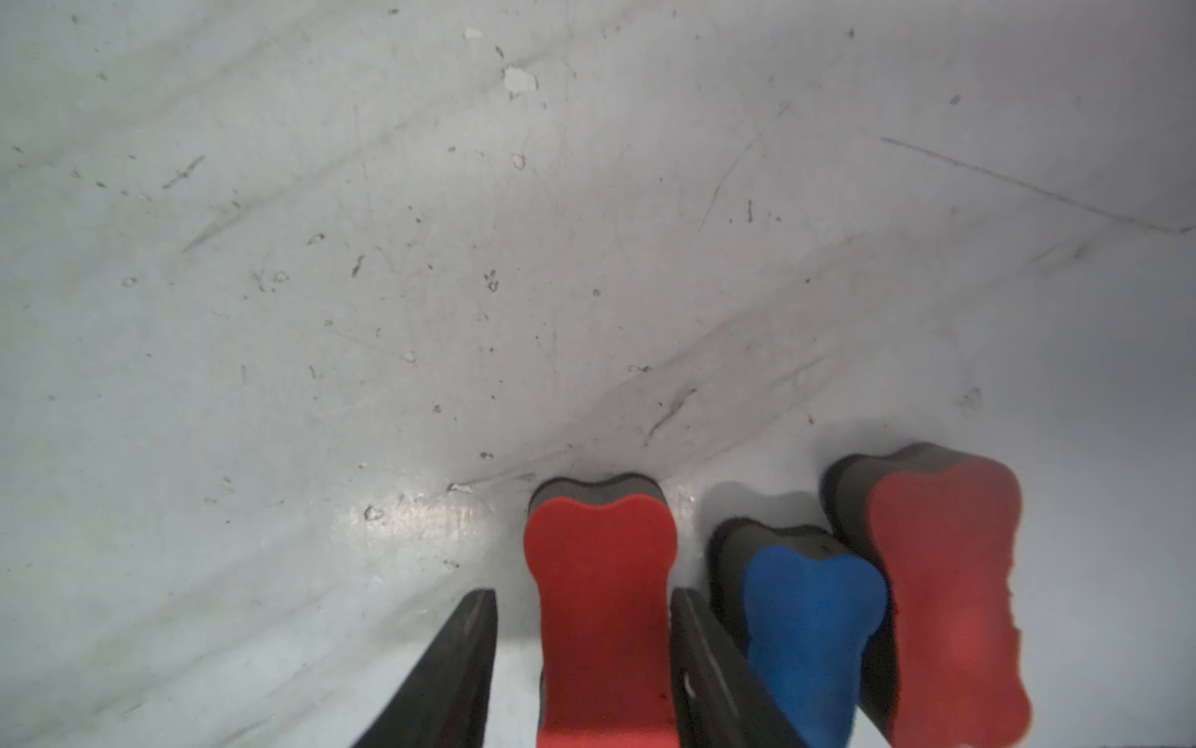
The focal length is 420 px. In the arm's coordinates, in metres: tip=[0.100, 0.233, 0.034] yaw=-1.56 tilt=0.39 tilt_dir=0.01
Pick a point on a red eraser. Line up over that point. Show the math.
Red eraser: at (603, 550)
Where the gripper would land: (584, 611)
Offset right in the image ≈ 0.004 m
Offset up in the image ≈ 0.012 m
Image right, in the arm's axes = (cos(yaw), sin(yaw)) = (cos(-1.56), sin(-1.56)) = (0.011, -1.000)
Image up, in the arm's axes = (-sin(yaw), cos(yaw)) = (1.000, 0.011)
Move = offset right * image right + offset up * image up = 0.004 * (0.011, -1.000) + 0.012 * (1.000, 0.011) = (0.012, -0.004) m
Goal = tip + move = (0.100, 0.233) + (0.012, -0.004) = (0.112, 0.229) m
Length of the move = sqrt(0.012^2 + (-0.004)^2) = 0.013 m
Lined up before moving (within 0.02 m)? 0.013 < 0.02, so yes
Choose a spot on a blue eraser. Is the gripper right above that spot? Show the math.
Blue eraser: at (808, 614)
Where the gripper would land: (584, 611)
Offset right in the image ≈ 0.050 m
Offset up in the image ≈ -0.001 m
Image right, in the arm's axes = (cos(yaw), sin(yaw)) = (cos(-1.56), sin(-1.56)) = (0.011, -1.000)
Image up, in the arm's axes = (-sin(yaw), cos(yaw)) = (1.000, 0.011)
Move = offset right * image right + offset up * image up = 0.050 * (0.011, -1.000) + (-0.001) * (1.000, 0.011) = (0.000, -0.050) m
Goal = tip + move = (0.100, 0.233) + (0.000, -0.050) = (0.100, 0.183) m
Length of the move = sqrt(0.000^2 + (-0.050)^2) = 0.050 m
Lined up (within 0.02 m)? 0.050 >= 0.02, so no
